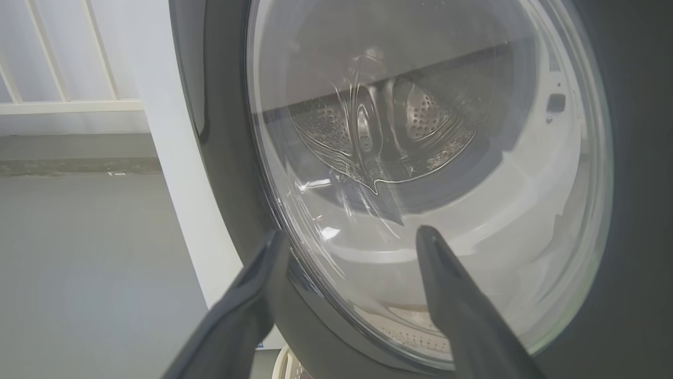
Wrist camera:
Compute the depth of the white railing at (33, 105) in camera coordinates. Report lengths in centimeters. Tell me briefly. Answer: In this image, the depth of the white railing at (33, 105) is roughly 105.8 cm.
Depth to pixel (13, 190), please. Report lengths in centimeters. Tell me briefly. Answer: In camera coordinates, pixel (13, 190) has a depth of 107.4 cm.
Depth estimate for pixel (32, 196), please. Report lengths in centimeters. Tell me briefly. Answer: Pixel (32, 196) lies at roughly 104.2 cm from the camera.
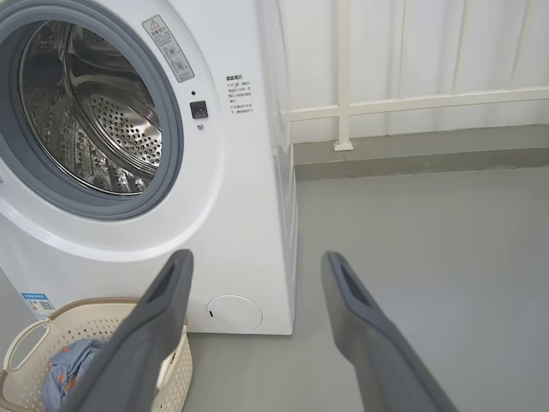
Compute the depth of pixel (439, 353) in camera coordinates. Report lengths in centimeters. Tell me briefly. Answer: In this image, the depth of pixel (439, 353) is roughly 58.3 cm.
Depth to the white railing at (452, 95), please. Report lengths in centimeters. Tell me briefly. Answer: In camera coordinates, the white railing at (452, 95) has a depth of 117.4 cm.
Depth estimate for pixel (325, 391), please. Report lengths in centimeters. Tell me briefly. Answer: Pixel (325, 391) lies at roughly 54.1 cm from the camera.
